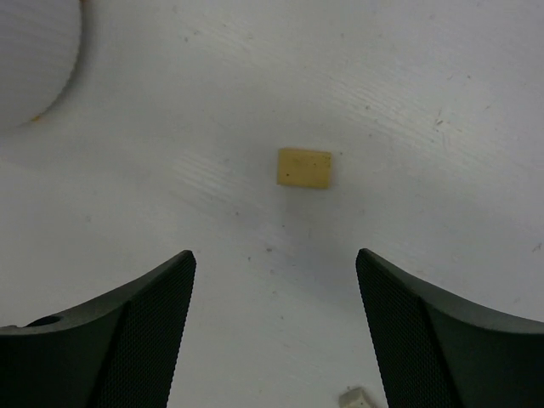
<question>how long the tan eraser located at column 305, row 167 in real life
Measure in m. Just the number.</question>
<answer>0.033</answer>
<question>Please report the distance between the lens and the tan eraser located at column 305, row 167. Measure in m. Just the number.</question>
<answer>0.204</answer>
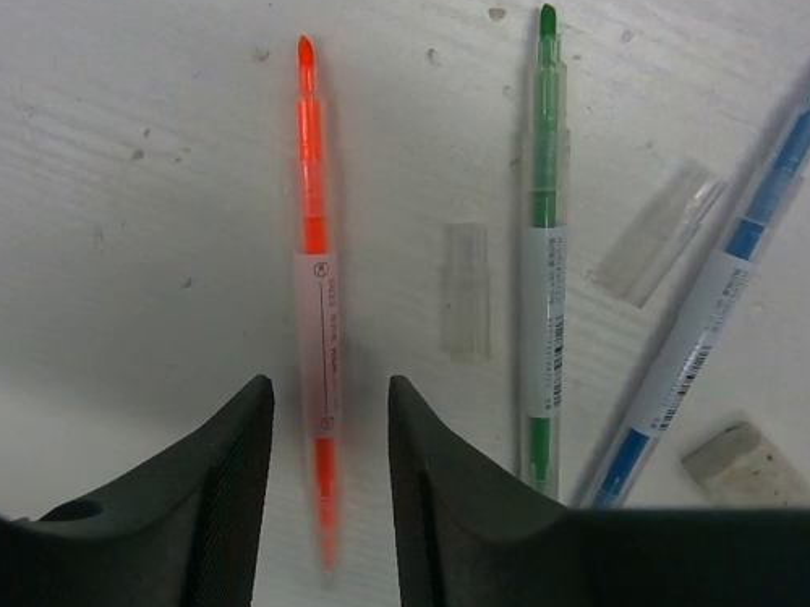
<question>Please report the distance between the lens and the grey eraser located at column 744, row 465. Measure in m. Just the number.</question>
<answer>0.158</answer>
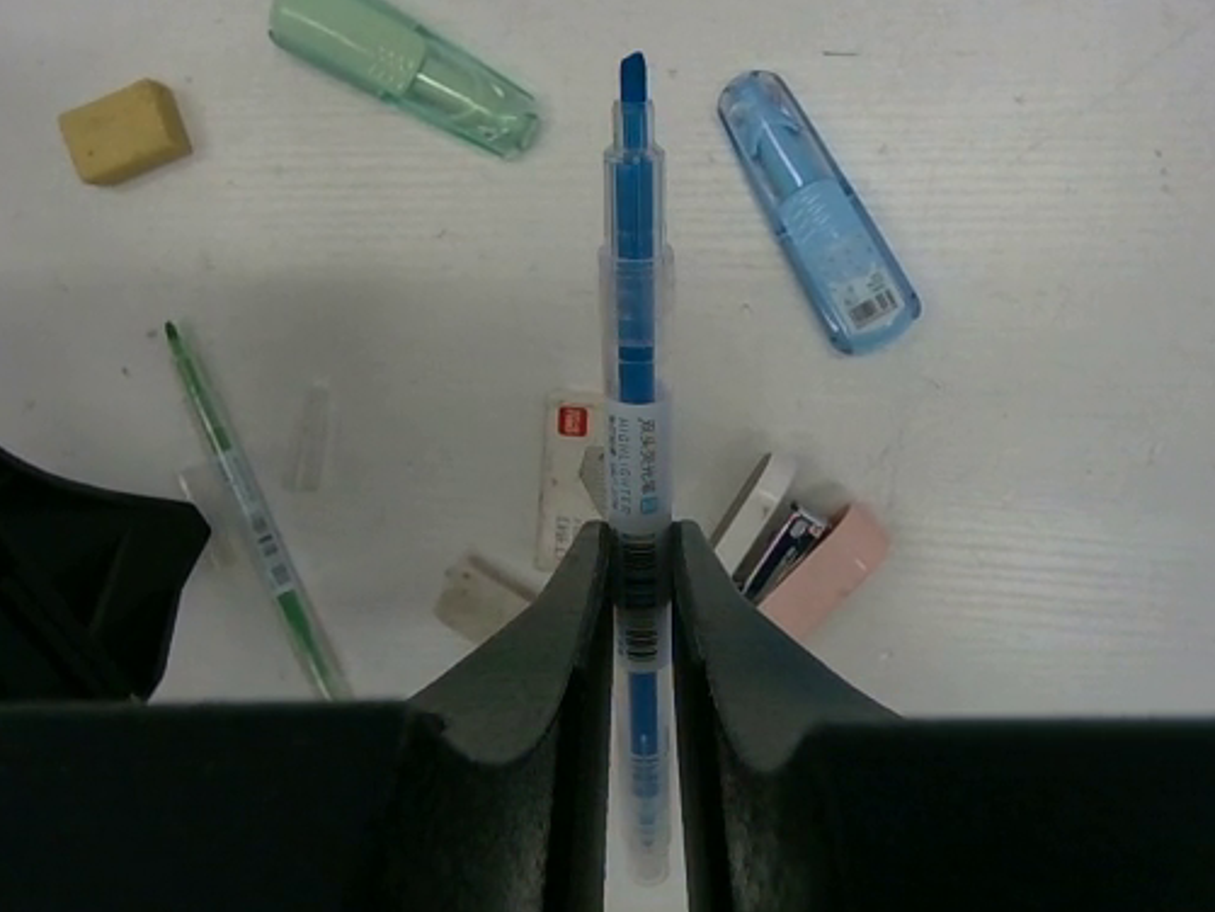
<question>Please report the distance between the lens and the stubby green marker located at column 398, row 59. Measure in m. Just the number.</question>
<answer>0.274</answer>
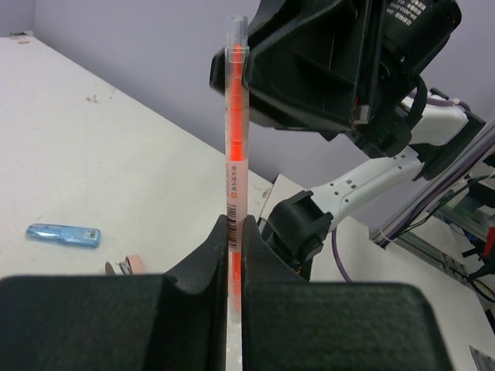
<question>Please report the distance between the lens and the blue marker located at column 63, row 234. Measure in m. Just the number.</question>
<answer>0.390</answer>
